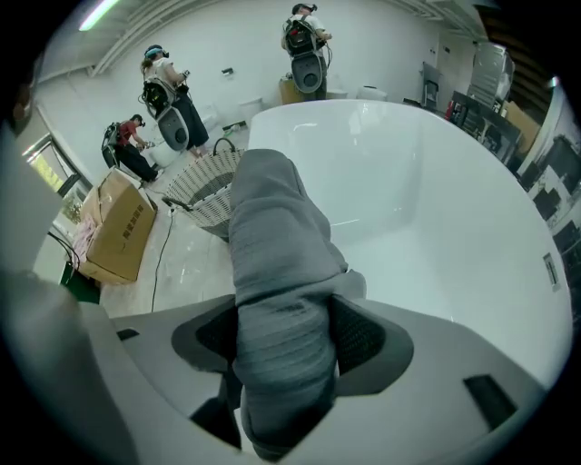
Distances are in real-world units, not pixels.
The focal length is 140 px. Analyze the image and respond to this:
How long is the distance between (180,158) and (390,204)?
3086 mm

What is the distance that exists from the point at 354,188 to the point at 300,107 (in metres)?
0.348

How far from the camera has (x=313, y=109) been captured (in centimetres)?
34.3

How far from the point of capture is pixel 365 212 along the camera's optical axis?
559 mm

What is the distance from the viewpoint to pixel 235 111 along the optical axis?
195.7 cm

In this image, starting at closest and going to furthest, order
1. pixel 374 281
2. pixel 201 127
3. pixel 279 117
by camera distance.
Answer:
pixel 279 117, pixel 374 281, pixel 201 127

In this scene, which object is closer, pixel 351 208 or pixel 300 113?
pixel 300 113

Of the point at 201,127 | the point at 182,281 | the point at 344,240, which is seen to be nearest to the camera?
the point at 344,240

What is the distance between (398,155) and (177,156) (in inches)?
129.54

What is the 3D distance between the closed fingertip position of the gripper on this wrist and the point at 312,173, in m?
0.426

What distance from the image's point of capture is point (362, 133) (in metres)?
0.393

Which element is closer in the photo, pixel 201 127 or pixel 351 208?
pixel 351 208

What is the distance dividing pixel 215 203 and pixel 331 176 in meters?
0.419

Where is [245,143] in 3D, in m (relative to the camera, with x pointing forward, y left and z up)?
(1.611, 0.610, 1.172)

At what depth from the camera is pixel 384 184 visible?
50.1cm

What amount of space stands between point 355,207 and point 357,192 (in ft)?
0.208

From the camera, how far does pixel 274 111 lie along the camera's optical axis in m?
0.326

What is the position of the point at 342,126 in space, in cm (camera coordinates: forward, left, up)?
(37.9, -17.2, 34.7)

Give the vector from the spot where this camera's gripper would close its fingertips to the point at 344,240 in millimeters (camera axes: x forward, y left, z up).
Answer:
(467, -239, 10)

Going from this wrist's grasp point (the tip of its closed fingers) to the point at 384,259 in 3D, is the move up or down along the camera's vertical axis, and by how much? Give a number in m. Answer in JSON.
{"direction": "down", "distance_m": 0.068}

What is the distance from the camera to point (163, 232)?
92.8 cm

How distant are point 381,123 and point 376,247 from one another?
493mm

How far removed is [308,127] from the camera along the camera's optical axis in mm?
364

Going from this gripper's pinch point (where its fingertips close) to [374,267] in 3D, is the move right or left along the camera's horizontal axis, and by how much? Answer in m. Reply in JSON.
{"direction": "right", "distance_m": 0.347}

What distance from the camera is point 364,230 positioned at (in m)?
0.578

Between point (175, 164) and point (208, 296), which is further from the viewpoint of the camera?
point (175, 164)

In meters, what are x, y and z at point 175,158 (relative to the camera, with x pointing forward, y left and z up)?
(1.995, 2.216, 1.383)
